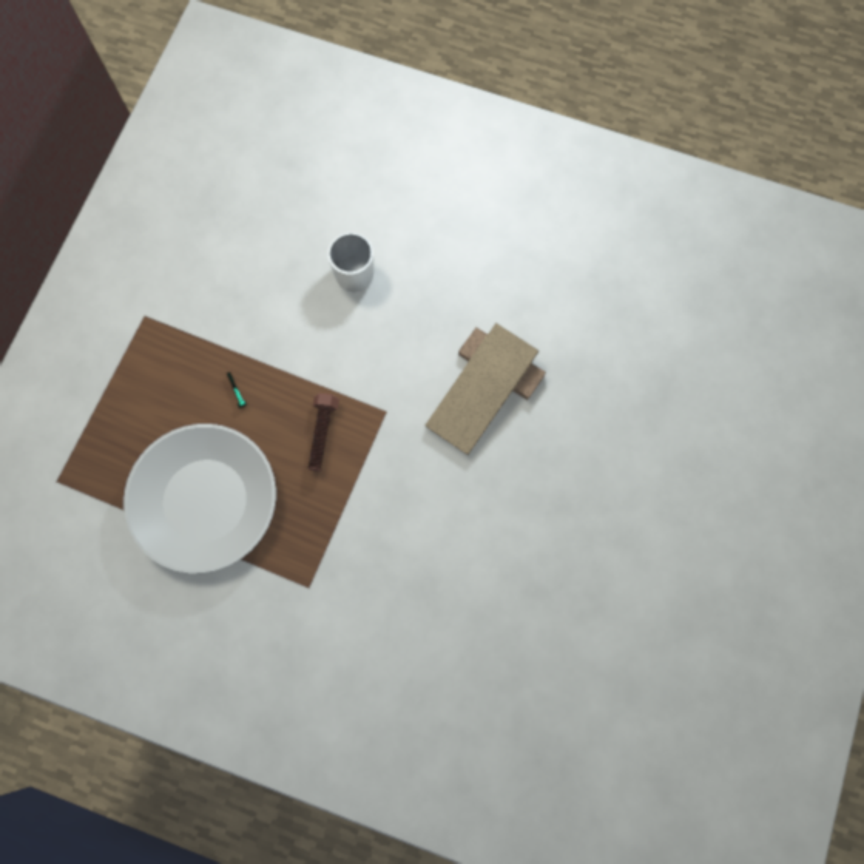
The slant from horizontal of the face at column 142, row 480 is 36°.
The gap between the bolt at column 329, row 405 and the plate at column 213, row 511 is 3.8 centimetres.
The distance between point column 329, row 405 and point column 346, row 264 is 18.1 centimetres.
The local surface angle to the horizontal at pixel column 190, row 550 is 30°.
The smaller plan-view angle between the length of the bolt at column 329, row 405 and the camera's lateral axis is 82°.
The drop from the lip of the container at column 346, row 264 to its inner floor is 5.1 centimetres.
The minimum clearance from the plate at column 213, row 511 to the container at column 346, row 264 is 20.9 centimetres.
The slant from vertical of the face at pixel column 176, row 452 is 56°.
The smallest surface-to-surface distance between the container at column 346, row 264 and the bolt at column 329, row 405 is 13.3 centimetres.
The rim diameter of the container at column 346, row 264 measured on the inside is 4.7 centimetres.
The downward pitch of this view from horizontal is 75°.
